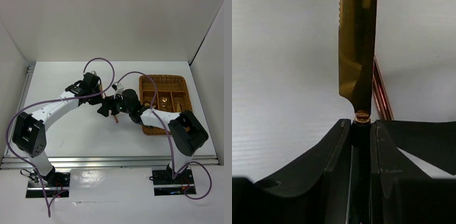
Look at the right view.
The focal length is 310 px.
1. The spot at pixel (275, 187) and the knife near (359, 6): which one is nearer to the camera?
The spot at pixel (275, 187), I think.
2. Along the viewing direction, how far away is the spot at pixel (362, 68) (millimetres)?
135 millimetres, roughly.
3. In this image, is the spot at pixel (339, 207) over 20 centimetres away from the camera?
No.
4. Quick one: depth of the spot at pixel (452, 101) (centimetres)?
About 33.2 centimetres.
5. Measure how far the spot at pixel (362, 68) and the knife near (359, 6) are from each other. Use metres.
Roughly 0.027 metres.
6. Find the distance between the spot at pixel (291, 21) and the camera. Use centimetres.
It's about 25.2 centimetres away.
